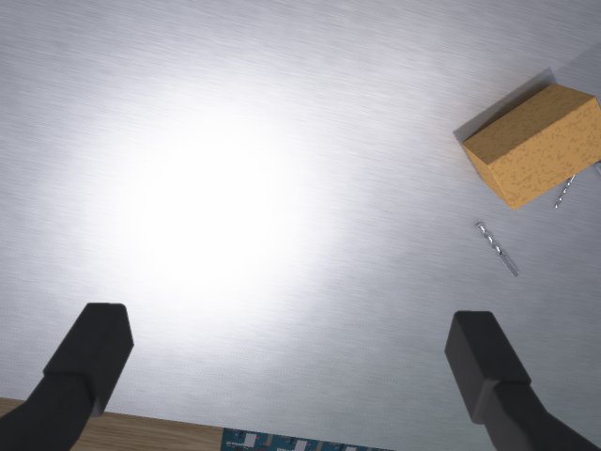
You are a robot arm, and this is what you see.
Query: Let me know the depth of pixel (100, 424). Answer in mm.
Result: 1533 mm
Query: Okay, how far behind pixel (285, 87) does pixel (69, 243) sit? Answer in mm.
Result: 67 mm
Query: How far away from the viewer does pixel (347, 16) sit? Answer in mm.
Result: 351 mm
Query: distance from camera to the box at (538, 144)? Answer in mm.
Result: 341 mm
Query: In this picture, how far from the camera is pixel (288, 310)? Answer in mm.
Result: 487 mm
